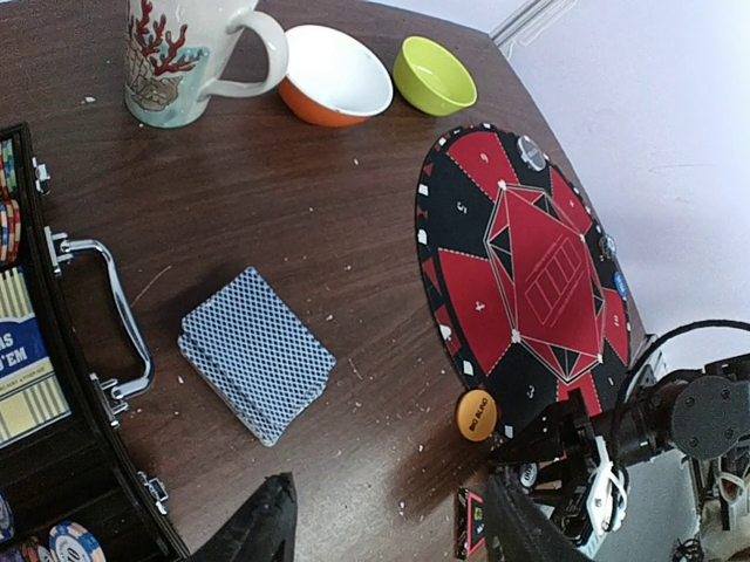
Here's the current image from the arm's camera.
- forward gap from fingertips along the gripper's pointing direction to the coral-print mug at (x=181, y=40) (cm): 17
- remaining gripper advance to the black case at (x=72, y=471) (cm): 4
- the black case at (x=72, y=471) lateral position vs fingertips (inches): left 7
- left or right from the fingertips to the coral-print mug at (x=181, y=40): left
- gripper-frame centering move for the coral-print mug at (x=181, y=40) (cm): left 13, up 15
